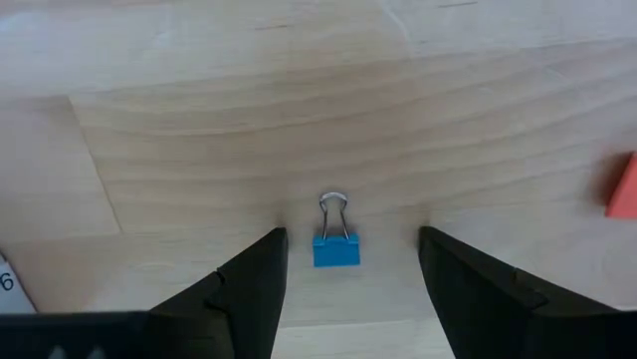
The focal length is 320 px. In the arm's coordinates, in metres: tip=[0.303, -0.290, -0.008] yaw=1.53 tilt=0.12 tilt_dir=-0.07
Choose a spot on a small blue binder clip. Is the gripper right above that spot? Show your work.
Small blue binder clip: pixel (336, 253)
Going straight down, the gripper lands at: (350, 239)
Offset right in the picture ~ -0.005 m
Offset up in the picture ~ 0.002 m
Picture right, in the arm's axes = (cos(yaw), sin(yaw)) = (cos(1.53), sin(1.53)) = (0.041, 0.999)
Picture up, in the arm's axes = (-sin(yaw), cos(yaw)) = (-0.999, 0.041)
Move = offset right * picture right + offset up * picture up = -0.005 * (0.041, 0.999) + 0.002 * (-0.999, 0.041) = (-0.002, -0.005) m
New position = tip + move = (0.303, -0.290) + (-0.002, -0.005) = (0.301, -0.295) m
Distance to move = sqrt((-0.002)**2 + (-0.005)**2) = 0.005 m
Lined up (within 0.02 m)? 0.005 < 0.02, so yes
